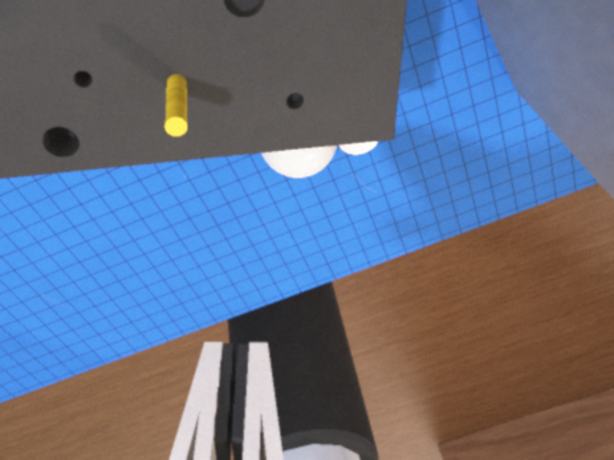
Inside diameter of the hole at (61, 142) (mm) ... 11
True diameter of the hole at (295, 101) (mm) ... 5
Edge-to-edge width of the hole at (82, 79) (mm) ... 5
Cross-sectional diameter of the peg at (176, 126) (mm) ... 6
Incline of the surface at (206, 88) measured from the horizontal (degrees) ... 0
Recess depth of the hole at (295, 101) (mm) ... 5
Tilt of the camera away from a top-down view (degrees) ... 41
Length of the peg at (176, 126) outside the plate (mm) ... 24
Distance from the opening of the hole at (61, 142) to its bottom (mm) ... 11
